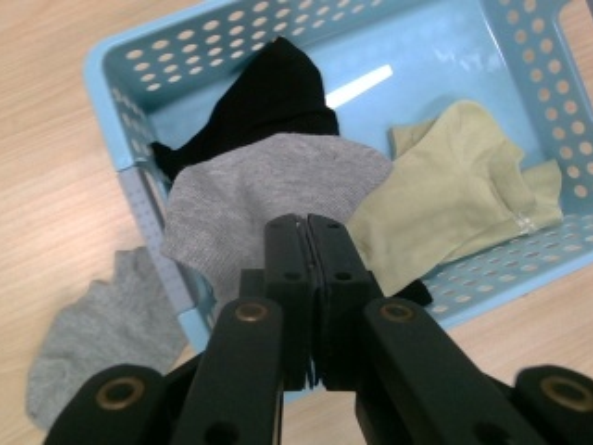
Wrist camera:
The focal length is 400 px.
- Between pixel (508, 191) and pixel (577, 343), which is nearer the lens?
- Pixel (508, 191) is closer.
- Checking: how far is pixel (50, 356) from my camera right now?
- I'd estimate 25.2 cm.
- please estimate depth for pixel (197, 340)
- 20.3 cm from the camera.
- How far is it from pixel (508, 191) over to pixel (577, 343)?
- They're about 14.4 cm apart.
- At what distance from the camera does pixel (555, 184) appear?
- 30.8 cm.
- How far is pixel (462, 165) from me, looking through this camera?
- It's about 30.1 cm away.
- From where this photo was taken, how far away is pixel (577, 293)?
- Close to 33.1 cm.
